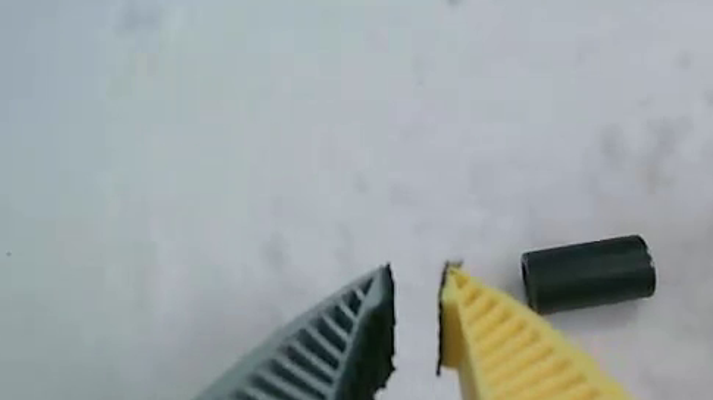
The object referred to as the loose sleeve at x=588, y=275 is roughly 3 cm long.
